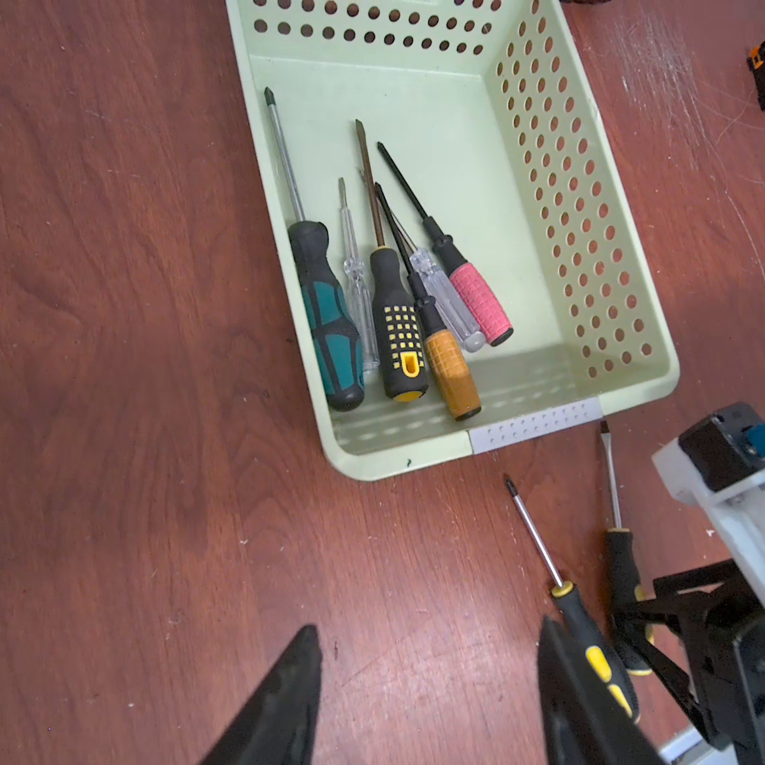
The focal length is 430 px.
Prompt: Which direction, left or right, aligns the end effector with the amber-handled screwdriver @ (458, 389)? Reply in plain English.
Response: To grasp the amber-handled screwdriver @ (458, 389), the jaws have to slide right.

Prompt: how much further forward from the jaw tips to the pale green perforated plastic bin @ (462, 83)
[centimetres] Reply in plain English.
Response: Ignoring sideways offset, the pale green perforated plastic bin @ (462, 83) is ahead of the fingertips along the gripper's axis by 35.8 cm.

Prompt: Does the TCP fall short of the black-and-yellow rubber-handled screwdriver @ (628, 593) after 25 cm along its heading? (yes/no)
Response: No.

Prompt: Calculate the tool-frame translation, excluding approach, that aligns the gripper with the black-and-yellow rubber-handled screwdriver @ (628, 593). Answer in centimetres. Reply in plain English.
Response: To line the gripper up with the black-and-yellow rubber-handled screwdriver @ (628, 593) in its own frame, it should move 12.6 cm to the right and 15.3 cm down.

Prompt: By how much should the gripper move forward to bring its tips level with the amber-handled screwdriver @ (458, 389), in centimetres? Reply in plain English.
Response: The axial distance from the jaws to the amber-handled screwdriver @ (458, 389) is 18.0 cm.

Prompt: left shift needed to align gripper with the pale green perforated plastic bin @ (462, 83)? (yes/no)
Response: No.

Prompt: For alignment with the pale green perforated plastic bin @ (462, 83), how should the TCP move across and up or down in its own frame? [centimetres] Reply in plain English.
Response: The in-plane displacement from the gripper axis to the pale green perforated plastic bin @ (462, 83) amounts to 2.1 cm to the right and 13.8 cm up.

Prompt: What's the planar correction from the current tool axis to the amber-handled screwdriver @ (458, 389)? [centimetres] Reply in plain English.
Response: In the end effector's frame, pointing the fingers straight at the amber-handled screwdriver @ (458, 389) calls for a shift of 1.4 cm to the right and 3.6 cm down.

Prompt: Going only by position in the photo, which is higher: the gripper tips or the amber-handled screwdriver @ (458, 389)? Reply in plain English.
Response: The amber-handled screwdriver @ (458, 389) is higher in the photo.

